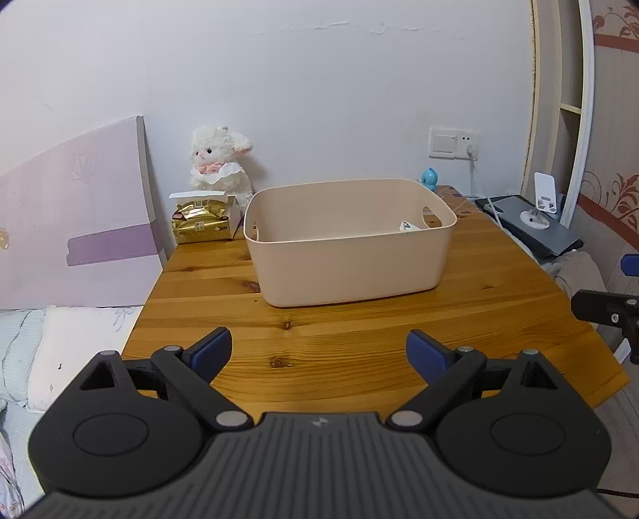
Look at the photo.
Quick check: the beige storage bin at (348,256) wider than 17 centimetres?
yes
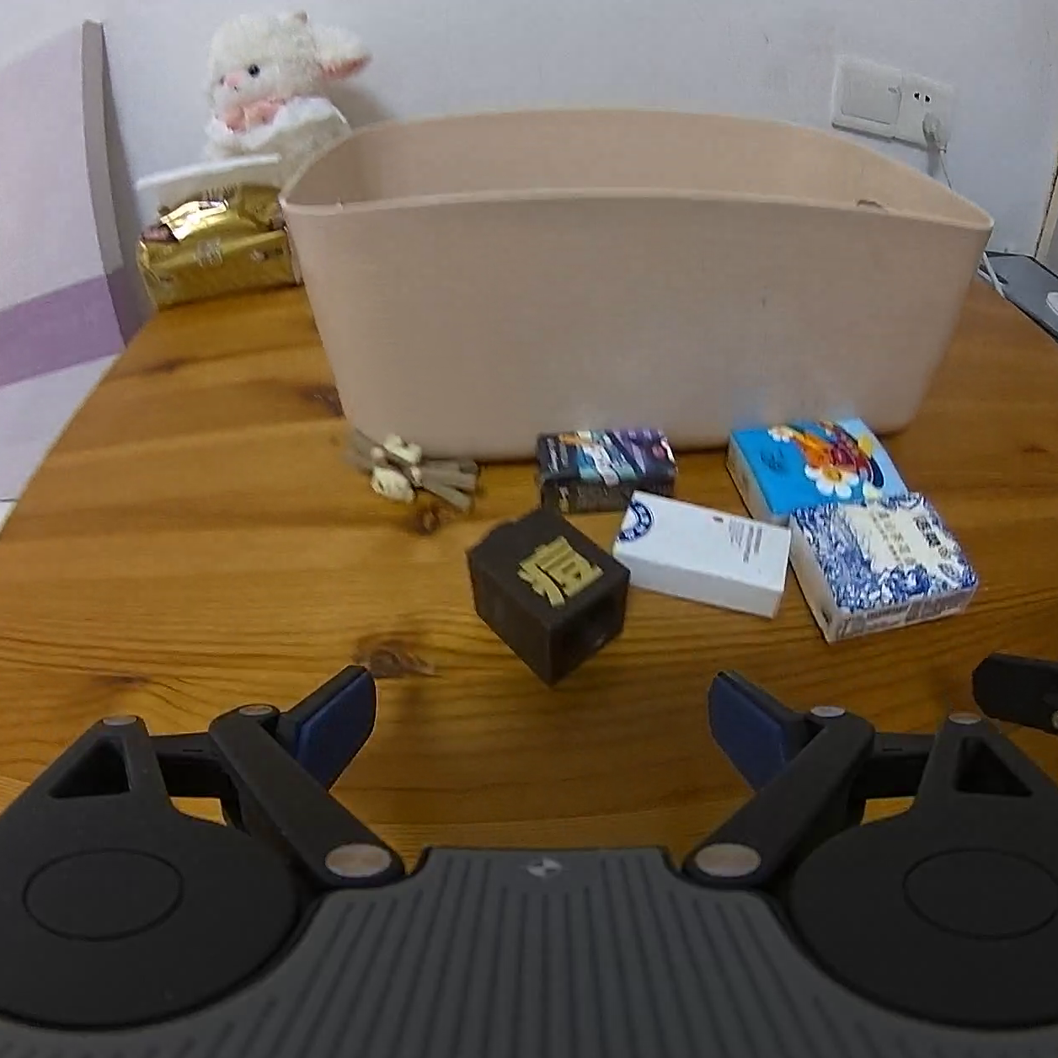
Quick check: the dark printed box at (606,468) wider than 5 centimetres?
no
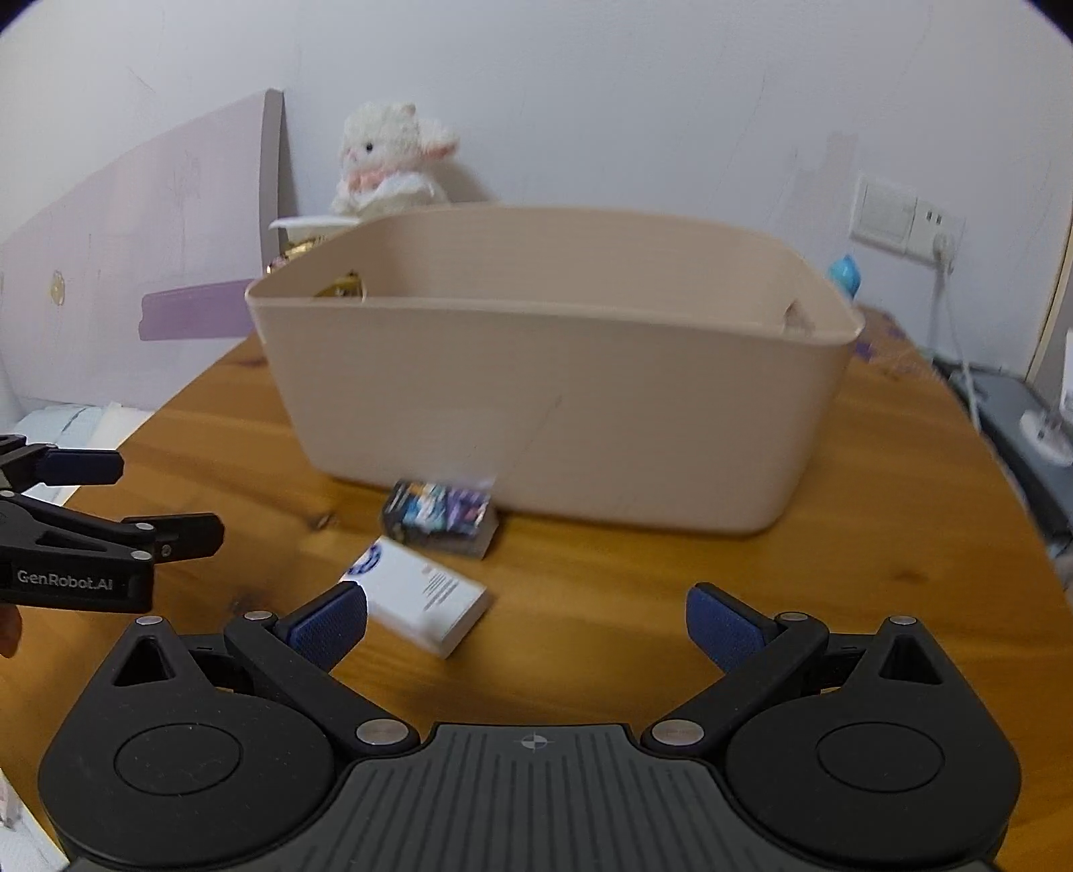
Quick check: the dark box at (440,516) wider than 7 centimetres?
no
